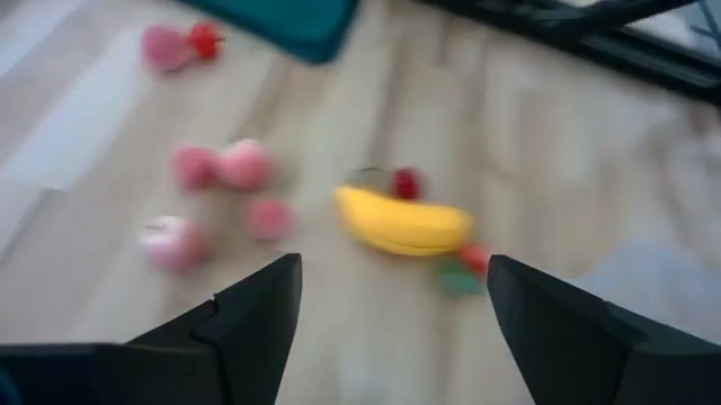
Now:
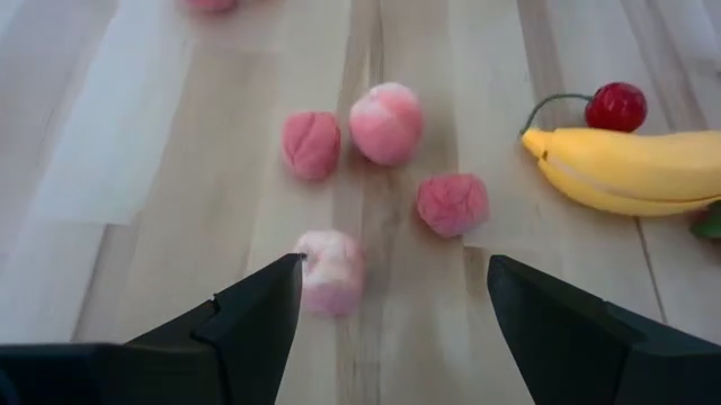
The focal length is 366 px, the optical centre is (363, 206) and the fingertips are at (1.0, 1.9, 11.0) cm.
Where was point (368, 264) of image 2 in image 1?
[207, 243]
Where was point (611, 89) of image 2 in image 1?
[402, 171]
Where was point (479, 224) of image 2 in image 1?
[285, 236]
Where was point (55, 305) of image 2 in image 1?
out of view
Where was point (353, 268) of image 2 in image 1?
[184, 238]
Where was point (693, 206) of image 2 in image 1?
[426, 252]
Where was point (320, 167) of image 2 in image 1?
[190, 182]
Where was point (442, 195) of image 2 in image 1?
[261, 213]
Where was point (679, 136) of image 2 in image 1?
[421, 206]
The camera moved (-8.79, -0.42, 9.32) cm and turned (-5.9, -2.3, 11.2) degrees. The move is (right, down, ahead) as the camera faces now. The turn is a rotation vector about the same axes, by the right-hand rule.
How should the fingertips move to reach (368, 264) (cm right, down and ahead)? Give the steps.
Match in image 1: (207, 243)
Lens distortion: small
Corrected for the turn = (207, 243) rotated by (5.9, 2.3, -11.2) degrees = (232, 233)
Disparity in x = 232 − 368 = -136 px
Pixels from centre = 232 − 363 = -131 px
Depth = (focal length × move right − pixels from centre × move ahead) ÷ disparity = (366 × (-8.79) − (-131) × 9.32) ÷ (-136) = (-3217.14 − (-1220.92)) ÷ (-136) = -1996.22 ÷ (-136) = 14.7 cm
Right of the camera = (x − centre x) × depth ÷ focal length = (368 − 363) × 14.7 ÷ 366 = 0.2 cm
Down from the camera = (y − centre y) × depth ÷ focal length = (264 − 206) × 14.7 ÷ 366 = 2.3 cm
From the fingertips = (right, down, depth) − fingertips = (0.2, 2.3, 14.7) − (1.0, 1.9, 11.0) = (-0.8, 0.4, 3.7) cm
Would the fingertips close on that exact spot? no
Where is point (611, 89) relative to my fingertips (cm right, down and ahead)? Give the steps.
Match in image 1: (402, 171)
Lens distortion: small
Corrected for the turn = (402, 171) rotated by (5.9, 2.3, -11.2) degrees = (406, 124)
Disparity in x = 406 − 611 = -205 px
Pixels from centre = 406 − 363 = 43 px
Depth = (focal length × move right − pixels from centre × move ahead) ÷ disparity = (366 × (-8.79) − 43 × 9.32) ÷ (-205) = (-3217.14 − 400.76) ÷ (-205) = -3617.9 ÷ (-205) = 17.6 cm
Right of the camera = (x − centre x) × depth ÷ focal length = (611 − 363) × 17.6 ÷ 366 = 11.9 cm
Down from the camera = (y − centre y) × depth ÷ focal length = (89 − 206) × 17.6 ÷ 366 = -5.6 cm
From the fingertips = (right, down, depth) − fingertips = (11.9, -5.6, 17.6) − (1.0, 1.9, 11.0) = (10.9, -7.5, 6.6) cm
Would the fingertips close on that exact spot? no
